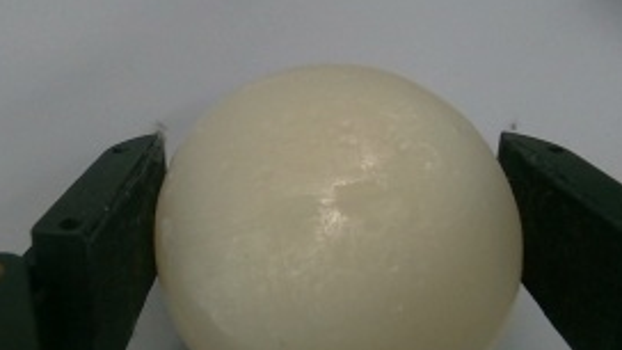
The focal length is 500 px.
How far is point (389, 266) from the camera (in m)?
0.071
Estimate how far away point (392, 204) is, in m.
0.075
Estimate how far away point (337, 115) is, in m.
0.083
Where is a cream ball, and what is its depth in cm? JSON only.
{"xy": [337, 232], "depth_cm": 7.3}
